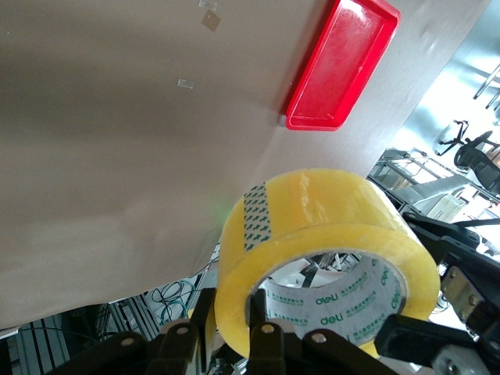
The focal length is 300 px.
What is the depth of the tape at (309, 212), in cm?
13.4
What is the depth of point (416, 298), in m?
0.145
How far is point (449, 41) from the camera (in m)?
1.094
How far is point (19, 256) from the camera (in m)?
0.562
